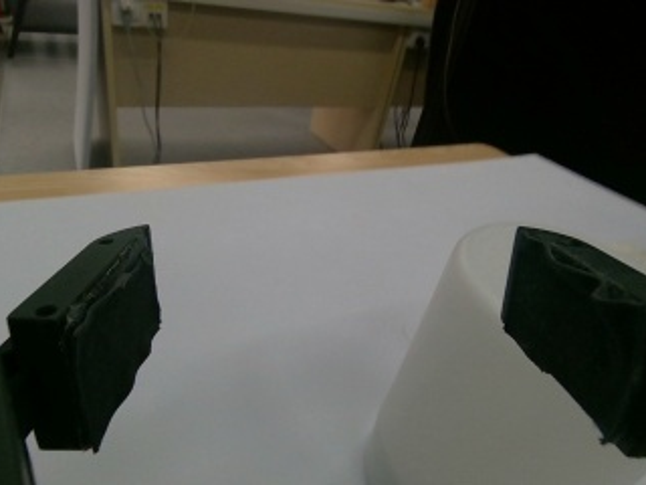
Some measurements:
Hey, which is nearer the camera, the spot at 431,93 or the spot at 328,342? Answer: the spot at 328,342
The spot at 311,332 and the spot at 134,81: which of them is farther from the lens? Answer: the spot at 134,81
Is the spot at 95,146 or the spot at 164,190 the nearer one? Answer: the spot at 164,190
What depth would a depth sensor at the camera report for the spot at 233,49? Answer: around 151 cm
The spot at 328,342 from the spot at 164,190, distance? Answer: around 21 cm
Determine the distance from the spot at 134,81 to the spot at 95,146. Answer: around 37 cm
